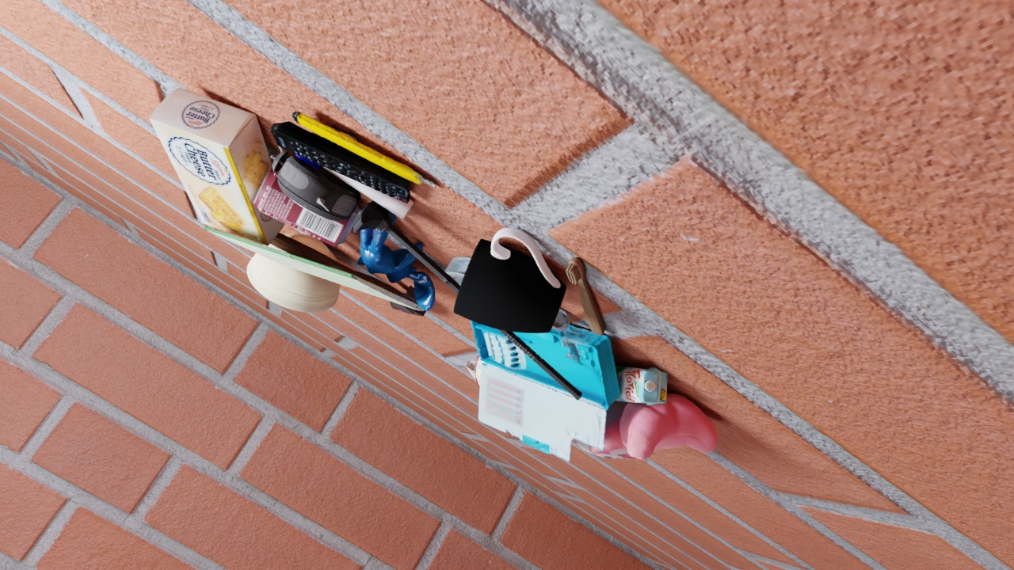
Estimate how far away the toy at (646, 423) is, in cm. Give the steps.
Edge pixels: (590, 447), (717, 435)
Actual size across the view: about 16.7 cm
Size in pixels = sqrt((717 - 590)^2 + (447 - 435)^2) = 128 px
Focal length: about 730 px
Depth = focal length * actual size / size in pixels = 730 * 16.7 / 128 = 95.2 cm
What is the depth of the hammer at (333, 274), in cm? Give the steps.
Edge pixels: (266, 245), (423, 311)
Actual size across the view: about 25.9 cm
Size in pixels = sqrt((423 - 266)^2 + (311 - 245)^2) = 170 px
Depth = focal length * actual size / size in pixels = 730 * 25.9 / 170 = 111.2 cm
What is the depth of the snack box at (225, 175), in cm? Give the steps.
Edge pixels: (187, 90), (263, 243)
Actual size across the view: about 21.1 cm
Size in pixels = sqrt((263 - 187)^2 + (243 - 90)^2) = 171 px
Depth = focal length * actual size / size in pixels = 730 * 21.1 / 171 = 90.1 cm
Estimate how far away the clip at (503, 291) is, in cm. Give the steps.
Edge pixels: (463, 275), (561, 306)
Actual size across the view: about 11.9 cm
Size in pixels = sqrt((561 - 463)^2 + (306 - 275)^2) = 103 px
Depth = focal length * actual size / size in pixels = 730 * 11.9 / 103 = 84.3 cm
